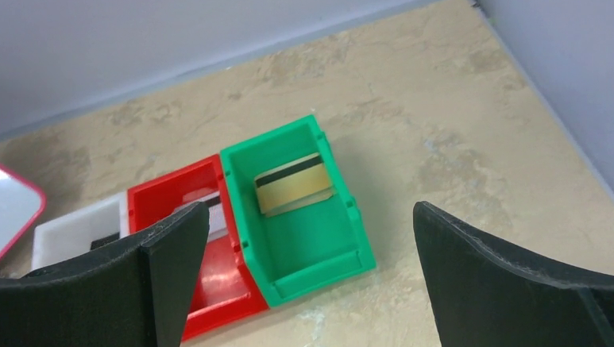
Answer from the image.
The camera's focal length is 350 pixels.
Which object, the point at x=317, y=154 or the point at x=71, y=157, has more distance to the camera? The point at x=71, y=157
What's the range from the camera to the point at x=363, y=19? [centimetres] 57.0 centimetres
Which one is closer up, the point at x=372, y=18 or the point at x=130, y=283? The point at x=130, y=283
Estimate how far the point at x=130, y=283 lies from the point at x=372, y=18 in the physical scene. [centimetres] 57.8 centimetres
